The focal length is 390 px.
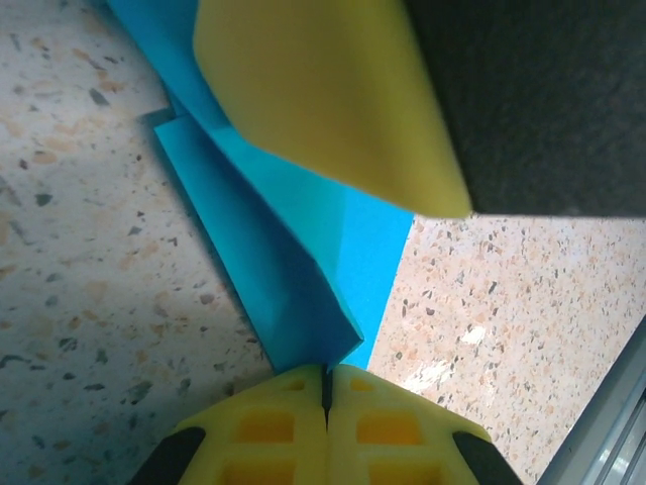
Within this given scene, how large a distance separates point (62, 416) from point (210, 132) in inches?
2.14

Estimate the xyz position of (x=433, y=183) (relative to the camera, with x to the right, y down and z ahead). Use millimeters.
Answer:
(9, -5, 33)

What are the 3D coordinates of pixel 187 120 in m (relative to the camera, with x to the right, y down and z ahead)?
(-0.025, -0.022, 0.071)

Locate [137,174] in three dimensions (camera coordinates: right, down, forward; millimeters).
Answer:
(-33, -12, 70)

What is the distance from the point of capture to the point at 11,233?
6.0cm

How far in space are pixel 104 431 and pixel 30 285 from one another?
29 mm

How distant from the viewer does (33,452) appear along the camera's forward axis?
0.064m

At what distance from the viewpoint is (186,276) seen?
7.6 centimetres

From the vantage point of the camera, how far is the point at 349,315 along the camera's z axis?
0.289 feet

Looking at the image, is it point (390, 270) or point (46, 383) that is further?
point (390, 270)

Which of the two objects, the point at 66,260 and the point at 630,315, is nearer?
the point at 66,260

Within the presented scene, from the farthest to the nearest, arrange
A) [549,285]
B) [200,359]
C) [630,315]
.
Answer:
[630,315]
[549,285]
[200,359]

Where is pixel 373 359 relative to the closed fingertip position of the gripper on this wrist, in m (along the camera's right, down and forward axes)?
(0.013, -0.002, 0.014)

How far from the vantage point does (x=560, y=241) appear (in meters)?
0.168

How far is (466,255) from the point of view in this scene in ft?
0.423

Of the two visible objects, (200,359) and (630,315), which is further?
(630,315)

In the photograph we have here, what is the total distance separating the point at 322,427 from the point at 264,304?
0.097 ft

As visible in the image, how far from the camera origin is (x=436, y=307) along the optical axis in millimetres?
122

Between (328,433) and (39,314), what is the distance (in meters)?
0.050

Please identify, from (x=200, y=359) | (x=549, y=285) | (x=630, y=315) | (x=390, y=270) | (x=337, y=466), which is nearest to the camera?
(x=337, y=466)

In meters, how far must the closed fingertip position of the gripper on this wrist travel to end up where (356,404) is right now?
0.023

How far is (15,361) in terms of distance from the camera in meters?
0.061

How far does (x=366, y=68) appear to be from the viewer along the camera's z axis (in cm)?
3.0

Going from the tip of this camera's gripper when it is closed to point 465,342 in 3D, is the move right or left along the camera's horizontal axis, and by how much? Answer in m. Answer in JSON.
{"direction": "right", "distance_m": 0.047}

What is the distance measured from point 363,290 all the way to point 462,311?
0.153 ft

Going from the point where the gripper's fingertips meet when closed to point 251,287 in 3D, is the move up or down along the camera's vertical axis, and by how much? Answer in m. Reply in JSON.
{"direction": "up", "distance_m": 0.025}
